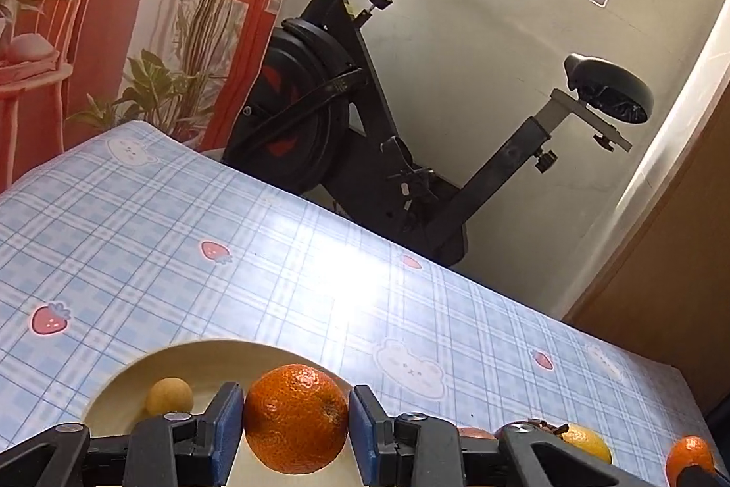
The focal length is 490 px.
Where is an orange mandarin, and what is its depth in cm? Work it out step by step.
Position in the image: (296, 418)
Endpoints: (295, 362), (295, 474)
Apparent size = 474 − 362 = 112 px
Actual size ≈ 3.4 cm
Distance = focal length × actual size / apparent size = 490 × 3.4 / 112 = 14.9 cm
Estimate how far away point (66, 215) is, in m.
0.377
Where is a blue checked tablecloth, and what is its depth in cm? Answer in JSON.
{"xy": [106, 260], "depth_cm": 35.6}
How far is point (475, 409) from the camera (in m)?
0.375
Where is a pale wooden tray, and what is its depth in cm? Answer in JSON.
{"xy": [198, 358], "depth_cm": 29.0}
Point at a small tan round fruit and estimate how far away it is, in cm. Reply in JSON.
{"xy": [169, 395], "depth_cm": 25.6}
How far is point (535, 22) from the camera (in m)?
1.040
